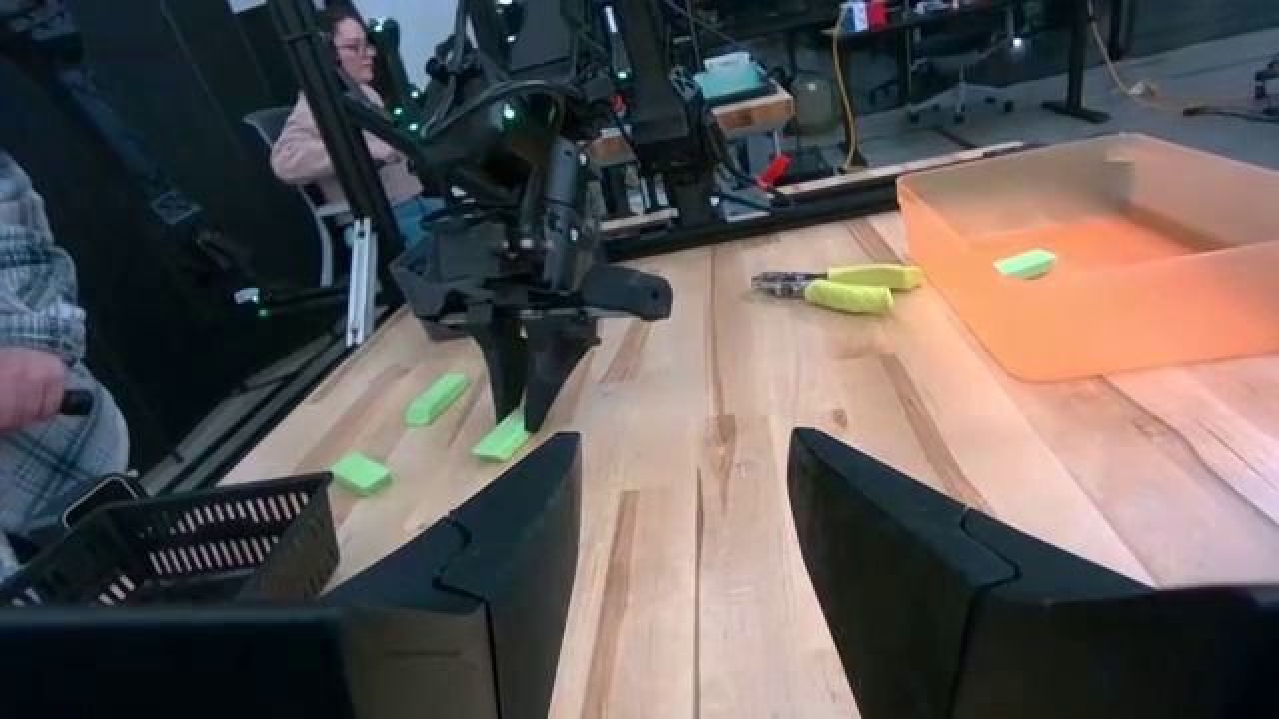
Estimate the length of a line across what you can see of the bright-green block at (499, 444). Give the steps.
Physical size ≈ 3.5 cm
Endpoints: (486, 458), (522, 422)
Size in pixels = √((522 − 486)² + (458 − 422)²) = 51 px
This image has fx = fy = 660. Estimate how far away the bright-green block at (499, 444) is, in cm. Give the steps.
Depth = focal length × physical size ÷ size in pixels = 660 × 3.5 ÷ 51 = 45.3 cm
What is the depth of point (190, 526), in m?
0.369
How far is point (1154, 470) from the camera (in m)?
0.293
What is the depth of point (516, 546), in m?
0.069
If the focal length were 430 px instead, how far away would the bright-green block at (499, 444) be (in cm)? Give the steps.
Depth = focal length × physical size ÷ size in pixels = 430 × 3.5 ÷ 51 = 29.5 cm
